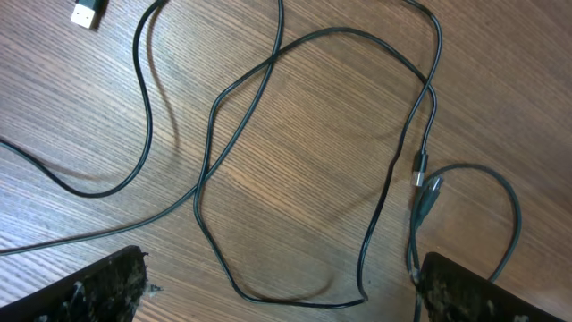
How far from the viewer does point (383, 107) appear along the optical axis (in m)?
0.255

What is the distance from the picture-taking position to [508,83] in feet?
0.897

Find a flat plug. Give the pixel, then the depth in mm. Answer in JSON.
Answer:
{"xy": [88, 13], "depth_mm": 205}

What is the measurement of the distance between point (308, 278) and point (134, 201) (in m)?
0.164

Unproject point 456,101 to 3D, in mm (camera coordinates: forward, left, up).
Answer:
(266, -157, 56)

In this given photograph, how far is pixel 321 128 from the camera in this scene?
0.248 m

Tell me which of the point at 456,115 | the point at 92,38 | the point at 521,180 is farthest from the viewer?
the point at 521,180

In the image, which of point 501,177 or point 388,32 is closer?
point 388,32

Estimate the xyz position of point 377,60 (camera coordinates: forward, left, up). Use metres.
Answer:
(0.249, -0.078, 0.088)

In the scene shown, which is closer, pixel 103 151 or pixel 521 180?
pixel 103 151

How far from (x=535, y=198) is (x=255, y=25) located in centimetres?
32.3

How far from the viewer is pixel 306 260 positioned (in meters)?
0.262

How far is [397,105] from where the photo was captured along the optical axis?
257 millimetres

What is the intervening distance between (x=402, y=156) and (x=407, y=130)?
0.080 feet

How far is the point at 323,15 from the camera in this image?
0.237 metres

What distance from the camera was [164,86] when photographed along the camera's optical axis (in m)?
0.224

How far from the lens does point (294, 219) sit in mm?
255

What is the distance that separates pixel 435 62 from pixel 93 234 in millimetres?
323
